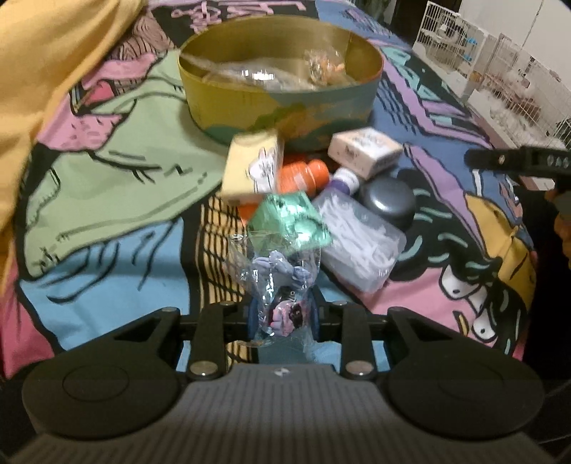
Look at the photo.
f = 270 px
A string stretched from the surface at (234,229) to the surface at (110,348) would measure 18cm.
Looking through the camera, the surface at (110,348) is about 6cm away.
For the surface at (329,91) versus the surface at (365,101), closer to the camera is the surface at (329,91).
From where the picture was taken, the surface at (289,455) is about 3cm away.
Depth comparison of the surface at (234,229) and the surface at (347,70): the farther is the surface at (347,70).
